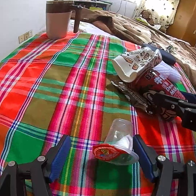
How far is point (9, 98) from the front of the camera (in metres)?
0.13

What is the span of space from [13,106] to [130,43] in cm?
38.9

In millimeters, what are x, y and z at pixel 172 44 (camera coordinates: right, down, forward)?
(915, -696, 1032)

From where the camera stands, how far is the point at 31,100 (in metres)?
0.14

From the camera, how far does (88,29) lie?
55.6cm

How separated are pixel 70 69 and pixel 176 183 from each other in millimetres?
251

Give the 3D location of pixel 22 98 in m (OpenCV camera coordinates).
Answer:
(-0.113, -0.001, 0.137)

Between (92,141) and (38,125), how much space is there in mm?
68

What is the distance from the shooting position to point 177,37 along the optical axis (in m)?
1.51

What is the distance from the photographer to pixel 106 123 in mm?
138

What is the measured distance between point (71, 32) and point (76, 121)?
0.34 m

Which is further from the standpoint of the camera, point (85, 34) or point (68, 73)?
point (85, 34)

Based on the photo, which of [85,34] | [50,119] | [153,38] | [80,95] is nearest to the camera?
[50,119]

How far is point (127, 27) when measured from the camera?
0.77 metres

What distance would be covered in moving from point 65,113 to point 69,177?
7.8 centimetres

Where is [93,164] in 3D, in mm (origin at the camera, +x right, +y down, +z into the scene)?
(-5, 70, 102)

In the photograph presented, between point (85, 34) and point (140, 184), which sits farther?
point (85, 34)

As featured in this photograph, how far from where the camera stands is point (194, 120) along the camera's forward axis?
0.236ft

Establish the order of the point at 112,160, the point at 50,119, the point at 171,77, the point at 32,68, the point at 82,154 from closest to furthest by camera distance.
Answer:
the point at 112,160, the point at 82,154, the point at 50,119, the point at 32,68, the point at 171,77

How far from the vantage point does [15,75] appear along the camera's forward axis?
0.545ft

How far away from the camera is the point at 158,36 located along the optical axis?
3.523 ft

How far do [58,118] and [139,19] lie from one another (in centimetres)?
256.1

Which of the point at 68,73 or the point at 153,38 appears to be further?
the point at 153,38
